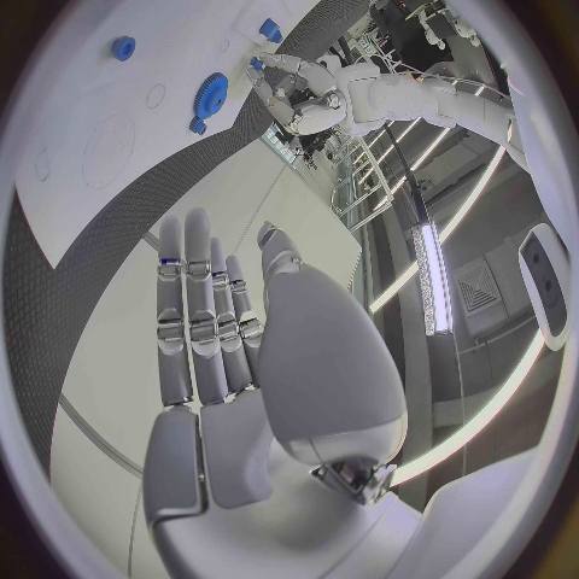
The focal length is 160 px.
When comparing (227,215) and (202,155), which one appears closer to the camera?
(202,155)

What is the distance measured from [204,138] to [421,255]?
0.765 meters

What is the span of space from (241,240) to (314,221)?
0.568m

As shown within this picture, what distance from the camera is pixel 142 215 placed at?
0.195 meters

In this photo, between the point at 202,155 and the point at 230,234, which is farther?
the point at 230,234

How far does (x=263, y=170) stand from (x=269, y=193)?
14.8 centimetres

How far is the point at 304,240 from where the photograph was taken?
3.866 feet

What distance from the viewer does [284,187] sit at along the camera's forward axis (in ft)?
3.533

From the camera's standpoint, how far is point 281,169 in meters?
1.073

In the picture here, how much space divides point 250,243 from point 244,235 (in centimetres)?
5.8

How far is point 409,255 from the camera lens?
2.048 metres

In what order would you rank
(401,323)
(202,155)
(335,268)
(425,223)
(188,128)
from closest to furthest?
(188,128), (202,155), (425,223), (335,268), (401,323)

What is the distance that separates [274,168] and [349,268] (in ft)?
3.047

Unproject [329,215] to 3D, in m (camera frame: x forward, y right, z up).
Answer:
(1.257, 0.375, 0.483)

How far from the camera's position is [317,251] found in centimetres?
123.8

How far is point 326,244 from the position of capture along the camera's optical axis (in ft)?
4.157

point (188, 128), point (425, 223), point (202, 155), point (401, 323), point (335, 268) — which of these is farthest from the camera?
point (401, 323)

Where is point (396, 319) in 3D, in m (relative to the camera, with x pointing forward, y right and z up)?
(1.961, 1.580, -0.347)

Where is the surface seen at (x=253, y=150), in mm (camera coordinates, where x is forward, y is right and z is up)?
(973, -214, 777)

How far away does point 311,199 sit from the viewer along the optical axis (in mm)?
1178

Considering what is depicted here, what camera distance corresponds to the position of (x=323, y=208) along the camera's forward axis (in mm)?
1224

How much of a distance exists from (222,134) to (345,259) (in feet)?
4.229
